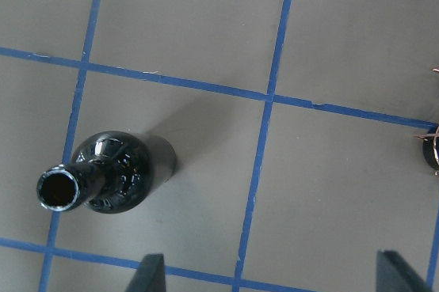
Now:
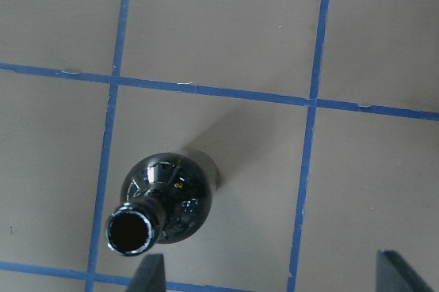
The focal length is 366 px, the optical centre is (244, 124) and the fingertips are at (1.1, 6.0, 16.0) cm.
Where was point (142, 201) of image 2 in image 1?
[79, 166]
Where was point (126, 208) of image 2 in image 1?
[58, 168]
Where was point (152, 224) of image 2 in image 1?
[80, 185]
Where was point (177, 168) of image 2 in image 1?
[124, 145]
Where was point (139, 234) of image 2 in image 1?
[67, 193]
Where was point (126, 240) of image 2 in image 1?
[55, 196]
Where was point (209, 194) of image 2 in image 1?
[152, 172]
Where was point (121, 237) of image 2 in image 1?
[51, 194]
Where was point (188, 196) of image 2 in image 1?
[131, 171]
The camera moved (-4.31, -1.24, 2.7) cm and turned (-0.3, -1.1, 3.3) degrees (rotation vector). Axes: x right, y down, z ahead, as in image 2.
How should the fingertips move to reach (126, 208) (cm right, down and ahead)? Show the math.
In image 1: (58, 168)
Lens distortion: small
Corrected for the turn = (58, 168) rotated by (0.3, 1.1, -3.3) degrees = (70, 176)
Parallax in x = 70 - 126 = -56 px
Pixels from centre = 70 - 244 = -174 px
Depth = (focal length * move right - pixels from centre * move ahead) / parallax = (366 * (-4.31) - (-174) * 2.7) / (-56) = (-1577.46 - (-469.8)) / (-56) = -1107.66 / (-56) = 19.8 cm
Right of the camera = (x - centre x) * depth / focal length = (126 - 244) * 19.8 / 366 = -6.4 cm
Down from the camera = (y - centre y) * depth / focal length = (208 - 124) * 19.8 / 366 = 4.5 cm
Offset = (right, down, depth) - fingertips = (-6.4, 4.5, 19.8) - (1.1, 6.0, 16.0) = (-7.5, -1.5, 3.8) cm
Would closing now pinch that exact spot? no
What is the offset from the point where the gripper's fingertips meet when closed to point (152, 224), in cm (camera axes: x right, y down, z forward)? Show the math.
In image 1: (80, 185)
Lens distortion: small
Corrected for the turn = (80, 185) rotated by (0.3, 1.1, -3.3) degrees = (92, 192)
Parallax in x = 92 - 152 = -60 px
Pixels from centre = 92 - 244 = -152 px
Depth = (focal length * move right - pixels from centre * move ahead) / parallax = (366 * (-4.31) - (-152) * 2.7) / (-60) = (-1577.46 - (-410.4)) / (-60) = -1167.06 / (-60) = 19.5 cm
Right of the camera = (x - centre x) * depth / focal length = (152 - 244) * 19.5 / 366 = -4.9 cm
Down from the camera = (y - centre y) * depth / focal length = (224 - 124) * 19.5 / 366 = 5.3 cm
Offset = (right, down, depth) - fingertips = (-4.9, 5.3, 19.5) - (1.1, 6.0, 16.0) = (-6.0, -0.7, 3.5) cm
Would closing now pinch that exact spot? no
